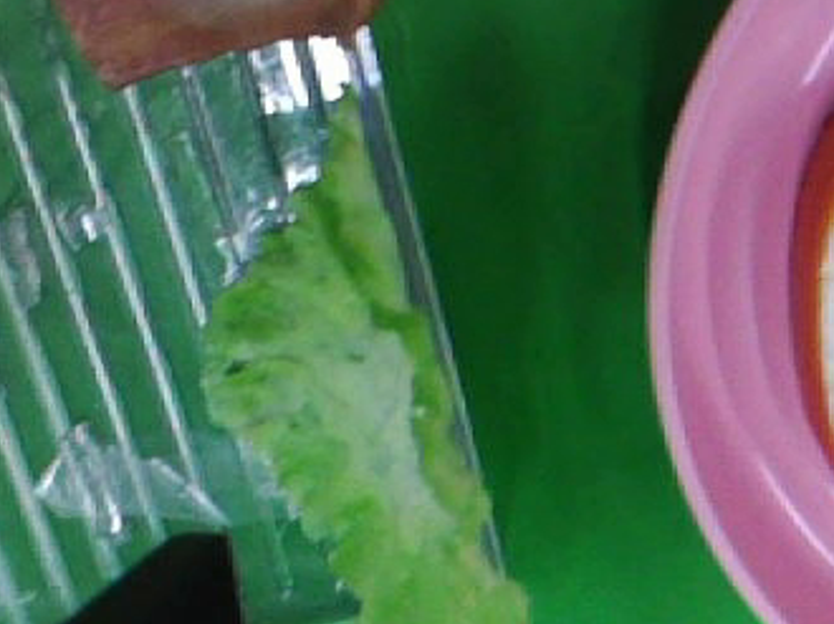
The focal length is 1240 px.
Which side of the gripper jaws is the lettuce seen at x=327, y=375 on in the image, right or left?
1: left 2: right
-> 1
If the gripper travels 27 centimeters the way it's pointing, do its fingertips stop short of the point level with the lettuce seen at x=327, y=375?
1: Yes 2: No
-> 2
